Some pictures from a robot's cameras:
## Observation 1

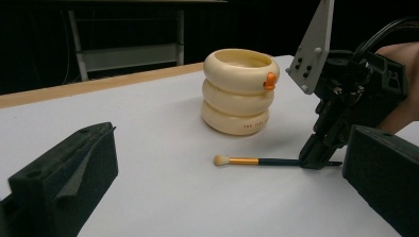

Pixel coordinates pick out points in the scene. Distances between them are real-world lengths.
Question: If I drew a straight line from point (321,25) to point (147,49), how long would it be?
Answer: I'd say 1702 mm.

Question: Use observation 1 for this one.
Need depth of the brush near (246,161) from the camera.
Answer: Roughly 277 mm from the viewpoint.

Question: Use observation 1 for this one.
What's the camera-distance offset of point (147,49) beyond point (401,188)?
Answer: About 1674 mm further away.

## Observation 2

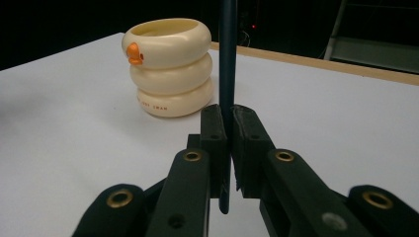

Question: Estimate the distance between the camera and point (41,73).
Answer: I'd say 408 mm.

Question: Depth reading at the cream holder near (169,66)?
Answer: Looks like 222 mm.

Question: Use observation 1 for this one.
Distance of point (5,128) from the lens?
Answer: Estimated at 299 mm.

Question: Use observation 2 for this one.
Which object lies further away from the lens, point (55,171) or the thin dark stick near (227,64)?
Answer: Point (55,171), I'd say.

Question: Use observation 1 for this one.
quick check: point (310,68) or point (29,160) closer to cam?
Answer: That's point (310,68).

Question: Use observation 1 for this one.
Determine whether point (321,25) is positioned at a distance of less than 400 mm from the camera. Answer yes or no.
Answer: Yes

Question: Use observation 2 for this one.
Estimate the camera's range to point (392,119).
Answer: Close to 243 mm.

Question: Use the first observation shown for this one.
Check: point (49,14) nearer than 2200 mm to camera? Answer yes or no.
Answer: Yes

